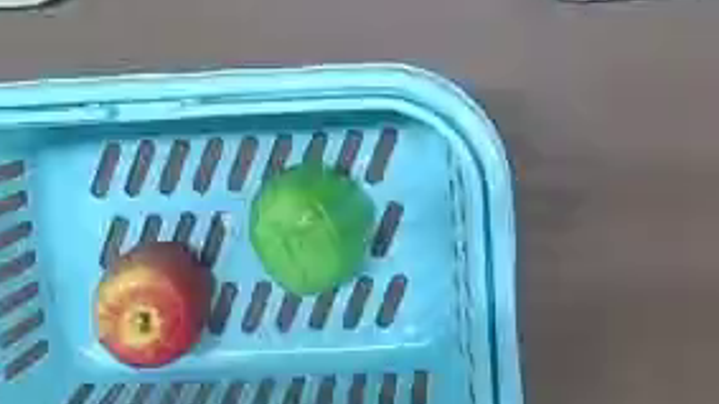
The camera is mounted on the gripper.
Question: need width of the red apple located at <151, 306>
Use cm.
Answer: 6.4 cm

Question: which is nearer, the red apple located at <151, 306> or the basket
Answer: the basket

Question: What is the distance between the camera and the green apple located at <311, 229> in cm?
Answer: 55.6 cm

